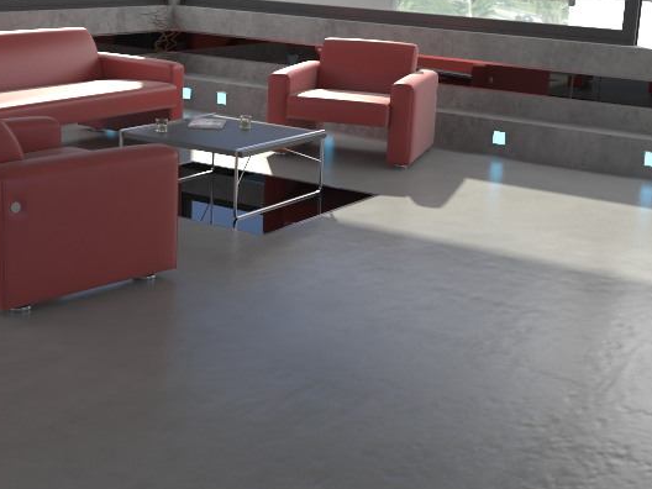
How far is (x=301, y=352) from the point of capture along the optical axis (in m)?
4.64

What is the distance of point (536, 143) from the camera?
8.99m

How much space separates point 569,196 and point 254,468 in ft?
15.5

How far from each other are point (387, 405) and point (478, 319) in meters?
1.14

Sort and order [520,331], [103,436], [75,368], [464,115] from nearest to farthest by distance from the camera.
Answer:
[103,436], [75,368], [520,331], [464,115]

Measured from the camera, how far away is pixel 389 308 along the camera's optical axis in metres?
5.26

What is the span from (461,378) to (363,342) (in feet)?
1.69

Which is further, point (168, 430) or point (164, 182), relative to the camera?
point (164, 182)

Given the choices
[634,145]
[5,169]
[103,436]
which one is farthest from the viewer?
[634,145]

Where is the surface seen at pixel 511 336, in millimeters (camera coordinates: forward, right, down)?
(4965, 835, 412)

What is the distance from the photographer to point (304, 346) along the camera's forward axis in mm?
4713

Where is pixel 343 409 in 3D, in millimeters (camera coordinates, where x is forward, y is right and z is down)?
(4114, 66, 612)

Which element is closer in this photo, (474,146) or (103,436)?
(103,436)

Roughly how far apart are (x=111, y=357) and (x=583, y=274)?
2.72 metres

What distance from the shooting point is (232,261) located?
5.86m

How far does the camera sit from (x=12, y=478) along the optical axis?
3476 mm

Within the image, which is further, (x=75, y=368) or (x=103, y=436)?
(x=75, y=368)

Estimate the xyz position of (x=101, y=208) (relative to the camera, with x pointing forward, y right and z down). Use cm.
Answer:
(508, -104, -17)

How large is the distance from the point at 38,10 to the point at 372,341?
239 inches

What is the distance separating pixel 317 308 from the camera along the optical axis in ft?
17.1

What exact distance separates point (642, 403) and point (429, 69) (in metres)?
5.88

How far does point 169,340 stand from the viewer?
4.70 m

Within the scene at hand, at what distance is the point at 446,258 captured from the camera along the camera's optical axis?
612 centimetres
